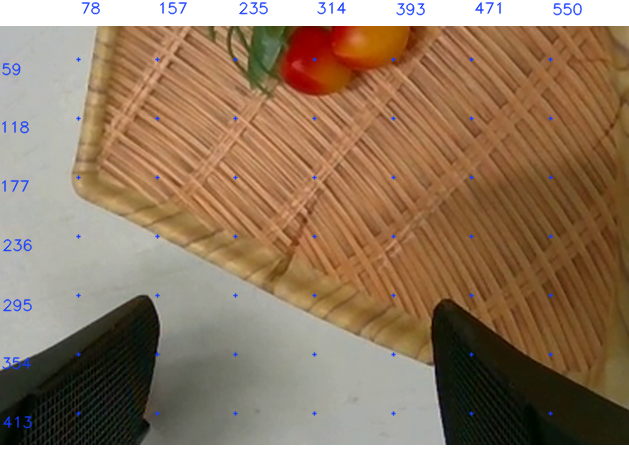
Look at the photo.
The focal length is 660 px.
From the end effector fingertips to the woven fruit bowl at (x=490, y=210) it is 3.7 in.
